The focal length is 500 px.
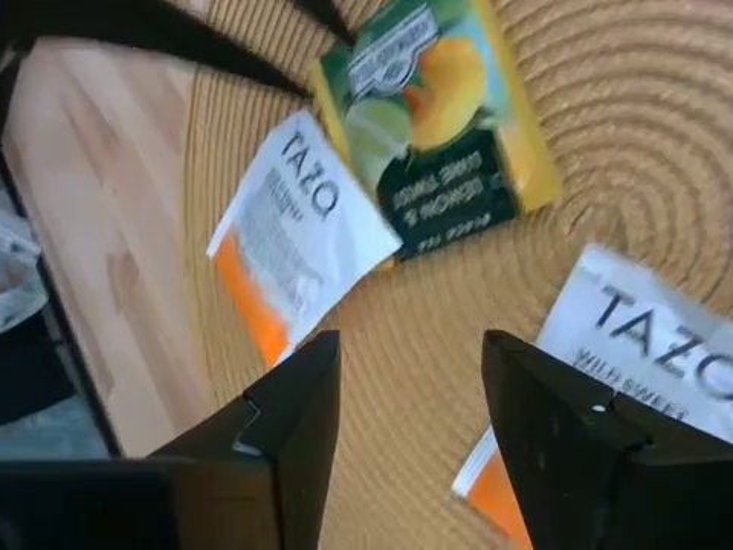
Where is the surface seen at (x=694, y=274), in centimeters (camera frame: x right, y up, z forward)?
(7.2, 0.0, 10.6)

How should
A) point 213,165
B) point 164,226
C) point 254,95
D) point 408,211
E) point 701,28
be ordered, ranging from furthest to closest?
point 164,226 → point 213,165 → point 254,95 → point 408,211 → point 701,28

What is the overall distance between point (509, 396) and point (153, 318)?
216 mm

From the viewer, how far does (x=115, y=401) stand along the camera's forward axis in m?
0.297

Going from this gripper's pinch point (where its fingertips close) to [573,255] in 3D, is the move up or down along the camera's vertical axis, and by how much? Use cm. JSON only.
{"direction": "up", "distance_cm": 2.3}

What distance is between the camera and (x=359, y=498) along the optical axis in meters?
0.174

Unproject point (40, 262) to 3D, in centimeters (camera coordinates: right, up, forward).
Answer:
(-23.6, 0.9, 36.1)

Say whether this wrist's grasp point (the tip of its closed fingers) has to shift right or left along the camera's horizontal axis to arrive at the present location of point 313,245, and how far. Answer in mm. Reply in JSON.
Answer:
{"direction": "left", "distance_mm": 30}

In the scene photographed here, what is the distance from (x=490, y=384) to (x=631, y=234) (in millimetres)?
49

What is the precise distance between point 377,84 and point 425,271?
0.060 metres

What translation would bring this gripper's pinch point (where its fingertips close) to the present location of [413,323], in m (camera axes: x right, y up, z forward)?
(0.002, 0.004, 0.045)

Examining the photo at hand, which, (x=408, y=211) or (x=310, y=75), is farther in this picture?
(x=310, y=75)

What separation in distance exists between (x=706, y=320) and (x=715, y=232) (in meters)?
0.019

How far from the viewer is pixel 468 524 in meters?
0.147

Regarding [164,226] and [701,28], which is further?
[164,226]

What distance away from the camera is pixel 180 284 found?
23.9cm

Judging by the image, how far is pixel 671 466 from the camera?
0.056 m

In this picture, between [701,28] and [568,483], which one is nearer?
[568,483]

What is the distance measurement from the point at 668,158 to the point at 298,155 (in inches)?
4.44

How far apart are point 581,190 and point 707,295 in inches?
1.42

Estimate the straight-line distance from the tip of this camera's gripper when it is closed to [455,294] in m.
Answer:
0.040

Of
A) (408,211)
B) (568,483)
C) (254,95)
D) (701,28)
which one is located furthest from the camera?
(254,95)

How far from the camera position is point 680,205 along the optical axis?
108 millimetres

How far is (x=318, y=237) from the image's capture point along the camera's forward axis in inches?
6.66

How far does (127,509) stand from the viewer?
0.035 m

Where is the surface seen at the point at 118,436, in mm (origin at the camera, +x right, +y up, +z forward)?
(-148, -96, 297)

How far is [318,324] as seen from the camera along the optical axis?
7.04 inches
